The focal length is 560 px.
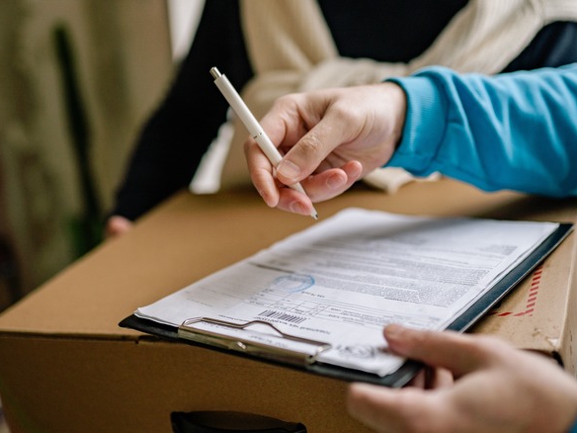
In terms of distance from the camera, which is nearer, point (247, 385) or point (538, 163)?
point (247, 385)

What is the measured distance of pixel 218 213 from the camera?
2.17 feet

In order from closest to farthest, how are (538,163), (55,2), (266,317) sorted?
1. (266,317)
2. (538,163)
3. (55,2)

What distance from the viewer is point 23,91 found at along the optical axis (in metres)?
1.35

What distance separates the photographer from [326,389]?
13.8 inches

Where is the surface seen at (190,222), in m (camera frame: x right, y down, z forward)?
(-0.11, 0.01, 0.64)

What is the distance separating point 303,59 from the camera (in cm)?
79

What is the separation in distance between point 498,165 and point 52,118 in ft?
3.83

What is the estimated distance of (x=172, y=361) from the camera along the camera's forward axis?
0.38 meters

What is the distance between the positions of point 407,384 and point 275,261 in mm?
188

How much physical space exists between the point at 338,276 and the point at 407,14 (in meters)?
0.48

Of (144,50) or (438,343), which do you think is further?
(144,50)

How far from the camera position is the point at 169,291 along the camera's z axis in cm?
46

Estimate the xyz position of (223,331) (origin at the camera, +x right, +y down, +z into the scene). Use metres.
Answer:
(-0.04, 0.07, 0.35)

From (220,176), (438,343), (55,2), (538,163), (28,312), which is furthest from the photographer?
(55,2)

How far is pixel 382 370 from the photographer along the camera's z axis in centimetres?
29

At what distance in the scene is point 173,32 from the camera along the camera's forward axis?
136 centimetres

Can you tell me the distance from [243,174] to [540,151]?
38 centimetres

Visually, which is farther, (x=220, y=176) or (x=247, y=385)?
(x=220, y=176)

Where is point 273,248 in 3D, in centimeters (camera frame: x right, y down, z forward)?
(-1, 3, 50)

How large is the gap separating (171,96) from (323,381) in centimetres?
64

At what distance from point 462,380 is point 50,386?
32 centimetres

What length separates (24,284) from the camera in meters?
1.52
